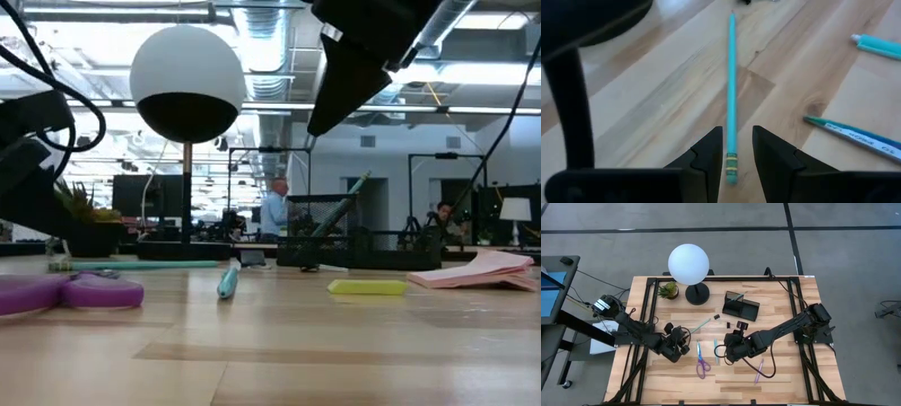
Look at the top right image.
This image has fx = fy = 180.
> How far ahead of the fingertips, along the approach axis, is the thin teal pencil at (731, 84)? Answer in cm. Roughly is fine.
6 cm
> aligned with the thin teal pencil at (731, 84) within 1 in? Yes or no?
Yes
